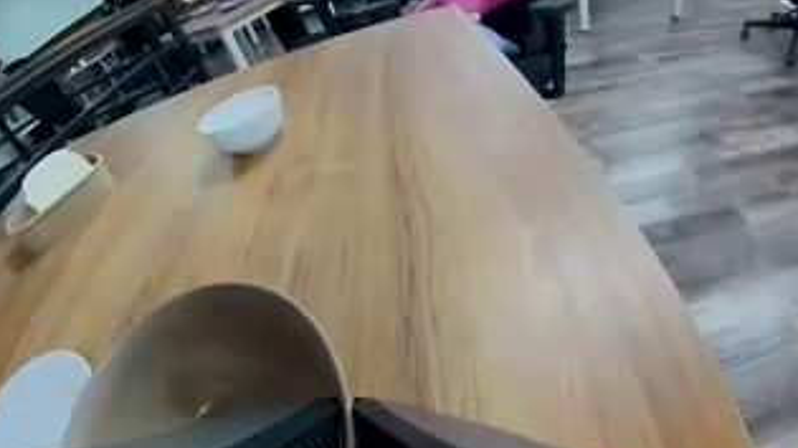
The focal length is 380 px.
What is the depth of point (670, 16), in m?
2.022
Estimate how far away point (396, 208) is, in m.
0.275
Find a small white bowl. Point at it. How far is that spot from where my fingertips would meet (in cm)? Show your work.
Where the fingertips would meet: at (327, 403), depth ~ 10.7 cm
Small white bowl: at (239, 125), depth ~ 38.3 cm
Ahead = object depth - fingertip depth = 38.3 - 10.7 = 27.6 cm
Right of the fingertips ~ -10.9 cm
Down from the fingertips ~ -15.6 cm
Total distance = sqrt(ahead**2 + right**2 + down**2) = sqrt(27.6**2 + (-10.9)**2 + (-15.6)**2) = 33.5 cm
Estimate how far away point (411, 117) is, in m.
0.369
